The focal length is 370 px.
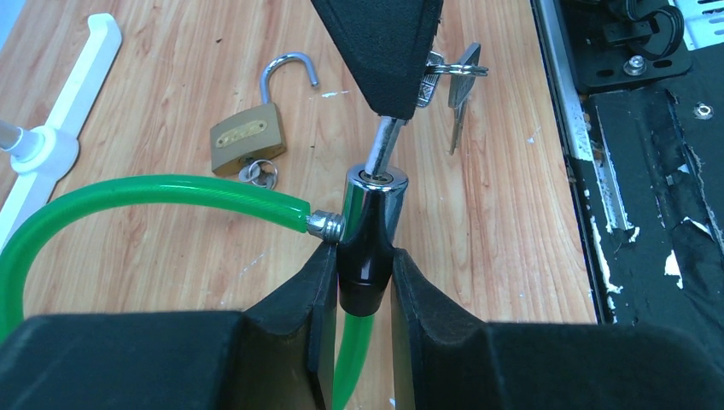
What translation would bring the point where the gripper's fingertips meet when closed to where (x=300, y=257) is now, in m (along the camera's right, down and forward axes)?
(-0.051, 0.019, 0.131)

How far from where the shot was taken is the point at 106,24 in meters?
0.44

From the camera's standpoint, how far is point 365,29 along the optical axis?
98 millimetres

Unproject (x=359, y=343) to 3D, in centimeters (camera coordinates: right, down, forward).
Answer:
(-0.4, 5.6, 15.2)

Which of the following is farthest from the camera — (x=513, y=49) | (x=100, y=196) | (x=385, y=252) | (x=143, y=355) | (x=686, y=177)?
(x=513, y=49)

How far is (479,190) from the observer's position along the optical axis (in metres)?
0.26

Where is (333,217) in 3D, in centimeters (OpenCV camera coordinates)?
(-1.3, 0.3, 13.3)

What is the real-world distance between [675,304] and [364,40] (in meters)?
0.23

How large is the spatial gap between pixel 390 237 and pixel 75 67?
1.620ft

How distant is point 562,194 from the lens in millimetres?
245

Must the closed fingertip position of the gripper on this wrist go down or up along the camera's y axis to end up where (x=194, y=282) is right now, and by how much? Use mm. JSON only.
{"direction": "down", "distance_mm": 41}

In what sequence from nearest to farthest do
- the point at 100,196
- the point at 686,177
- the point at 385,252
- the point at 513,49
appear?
the point at 385,252 < the point at 100,196 < the point at 686,177 < the point at 513,49

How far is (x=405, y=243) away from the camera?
262mm

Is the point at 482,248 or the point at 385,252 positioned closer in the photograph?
the point at 385,252

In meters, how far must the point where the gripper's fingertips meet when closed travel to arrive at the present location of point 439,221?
0.12

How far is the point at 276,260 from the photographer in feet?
0.94

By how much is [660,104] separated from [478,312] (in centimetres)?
18.7

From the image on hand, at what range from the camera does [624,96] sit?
0.26 meters

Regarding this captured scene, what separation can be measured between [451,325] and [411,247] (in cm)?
18.9

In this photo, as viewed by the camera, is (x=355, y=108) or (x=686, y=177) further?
(x=355, y=108)

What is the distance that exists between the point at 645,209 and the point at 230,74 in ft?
1.24

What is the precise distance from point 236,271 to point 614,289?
0.858 ft

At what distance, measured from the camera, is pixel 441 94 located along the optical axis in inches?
11.83

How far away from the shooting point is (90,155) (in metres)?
0.39

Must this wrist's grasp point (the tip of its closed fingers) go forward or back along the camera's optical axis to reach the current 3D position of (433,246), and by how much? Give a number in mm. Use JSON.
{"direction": "forward", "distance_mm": 107}

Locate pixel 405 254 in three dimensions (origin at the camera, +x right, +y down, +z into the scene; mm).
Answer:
(13, 16, 131)
